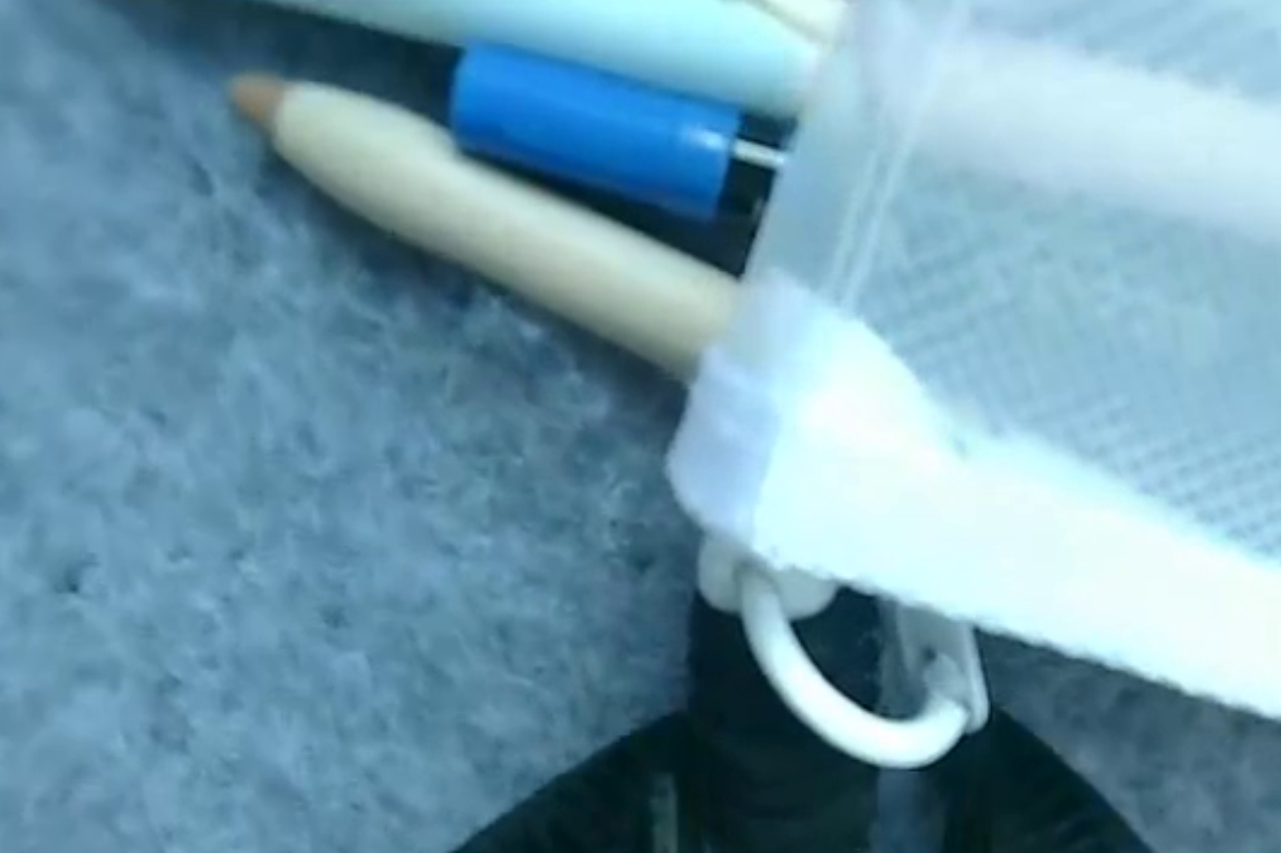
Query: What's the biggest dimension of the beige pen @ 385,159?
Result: 5.2 cm end to end.
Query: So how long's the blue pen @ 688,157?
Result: Roughly 3.0 cm.
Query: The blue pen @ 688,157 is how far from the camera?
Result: It's about 9.7 cm away.
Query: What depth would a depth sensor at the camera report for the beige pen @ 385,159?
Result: Around 10.2 cm.
